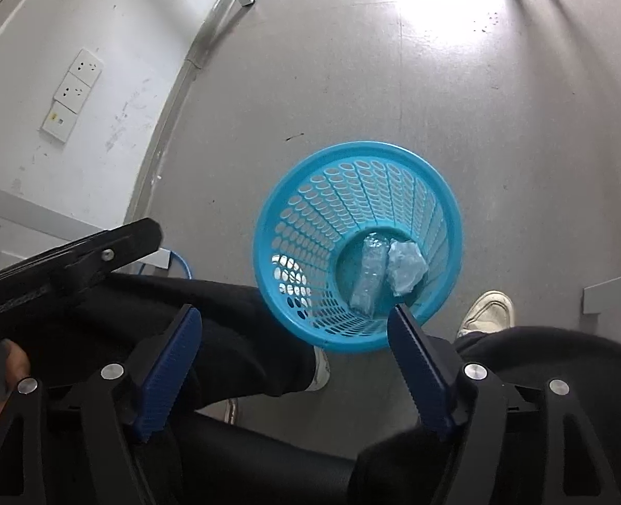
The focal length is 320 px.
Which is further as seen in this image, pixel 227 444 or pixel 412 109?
pixel 412 109

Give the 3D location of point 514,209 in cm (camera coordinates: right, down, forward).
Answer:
(40.7, -7.6, 53.6)

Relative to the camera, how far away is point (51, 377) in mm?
157

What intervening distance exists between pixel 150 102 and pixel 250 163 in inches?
16.24

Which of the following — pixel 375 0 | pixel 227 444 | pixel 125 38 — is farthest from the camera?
pixel 375 0

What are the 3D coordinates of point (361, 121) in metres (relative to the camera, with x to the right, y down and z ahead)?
(0.122, -0.303, 0.696)

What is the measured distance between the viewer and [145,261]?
710 mm

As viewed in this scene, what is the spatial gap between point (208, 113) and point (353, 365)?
2.661 feet

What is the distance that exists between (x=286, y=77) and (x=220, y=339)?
0.76 meters

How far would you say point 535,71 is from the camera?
0.56 metres

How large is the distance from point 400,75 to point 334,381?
2.356 feet

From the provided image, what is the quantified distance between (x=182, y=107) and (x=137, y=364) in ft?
3.49

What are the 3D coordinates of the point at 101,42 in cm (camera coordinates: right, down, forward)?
(-56.5, -56.4, 58.6)

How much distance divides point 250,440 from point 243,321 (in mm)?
179

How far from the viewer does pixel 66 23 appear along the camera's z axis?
0.46m

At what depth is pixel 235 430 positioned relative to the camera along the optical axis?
0.24m

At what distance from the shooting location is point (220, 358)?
32.0 centimetres

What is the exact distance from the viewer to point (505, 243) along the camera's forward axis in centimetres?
53.2

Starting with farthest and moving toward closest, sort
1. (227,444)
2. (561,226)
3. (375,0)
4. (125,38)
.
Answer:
(375,0) → (125,38) → (561,226) → (227,444)

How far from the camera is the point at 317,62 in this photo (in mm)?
783

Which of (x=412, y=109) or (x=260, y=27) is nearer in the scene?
(x=412, y=109)

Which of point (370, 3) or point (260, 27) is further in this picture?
point (260, 27)

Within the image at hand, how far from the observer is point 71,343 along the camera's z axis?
0.596 feet
